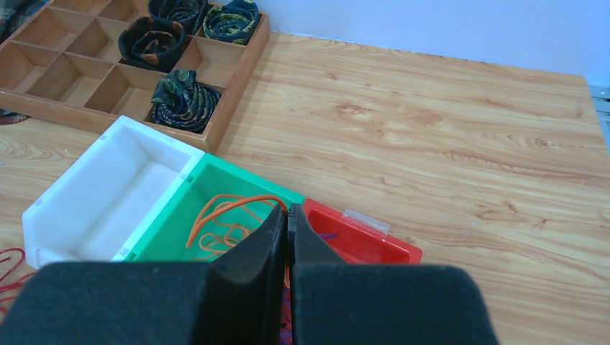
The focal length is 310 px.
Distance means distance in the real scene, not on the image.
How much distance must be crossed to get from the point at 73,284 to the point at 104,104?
489 millimetres

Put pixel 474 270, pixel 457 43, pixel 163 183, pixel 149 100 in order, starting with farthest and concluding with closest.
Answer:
pixel 457 43, pixel 149 100, pixel 163 183, pixel 474 270

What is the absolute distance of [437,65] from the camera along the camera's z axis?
0.51 metres

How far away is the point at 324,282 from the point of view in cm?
3.2

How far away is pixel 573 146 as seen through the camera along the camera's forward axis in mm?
428

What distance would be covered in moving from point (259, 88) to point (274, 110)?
5.1 cm

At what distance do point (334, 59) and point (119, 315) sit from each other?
53.0cm

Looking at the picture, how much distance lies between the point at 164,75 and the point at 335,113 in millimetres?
248

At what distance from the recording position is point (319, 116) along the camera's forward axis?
1.498ft

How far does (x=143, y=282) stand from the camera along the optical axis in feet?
0.11

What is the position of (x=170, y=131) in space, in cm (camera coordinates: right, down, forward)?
(-16.2, -4.8, 38.1)

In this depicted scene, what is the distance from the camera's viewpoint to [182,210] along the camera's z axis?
31.5 cm

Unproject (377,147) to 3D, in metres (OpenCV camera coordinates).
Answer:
(0.104, -0.032, 0.429)

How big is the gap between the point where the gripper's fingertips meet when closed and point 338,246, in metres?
0.19

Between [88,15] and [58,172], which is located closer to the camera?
[58,172]

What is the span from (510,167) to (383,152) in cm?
17.0

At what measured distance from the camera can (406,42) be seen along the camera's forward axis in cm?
51.3

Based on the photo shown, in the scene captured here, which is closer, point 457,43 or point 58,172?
point 58,172

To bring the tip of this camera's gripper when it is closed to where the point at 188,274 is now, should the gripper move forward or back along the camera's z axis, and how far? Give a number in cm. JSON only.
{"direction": "back", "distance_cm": 11.6}

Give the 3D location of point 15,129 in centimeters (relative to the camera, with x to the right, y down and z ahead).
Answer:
(-42.0, -6.0, 44.8)

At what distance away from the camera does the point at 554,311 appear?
12.85 inches

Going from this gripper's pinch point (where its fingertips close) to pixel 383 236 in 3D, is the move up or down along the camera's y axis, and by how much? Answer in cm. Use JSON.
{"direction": "down", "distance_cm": 4.2}

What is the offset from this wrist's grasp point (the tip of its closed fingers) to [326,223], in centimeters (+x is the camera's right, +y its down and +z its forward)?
(3.0, 3.2, 15.6)

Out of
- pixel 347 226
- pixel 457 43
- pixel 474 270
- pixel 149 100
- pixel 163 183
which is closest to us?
pixel 347 226

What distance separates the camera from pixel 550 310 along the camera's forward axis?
0.33 meters

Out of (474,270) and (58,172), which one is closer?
(474,270)

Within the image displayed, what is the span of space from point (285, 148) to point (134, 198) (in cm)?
20.4
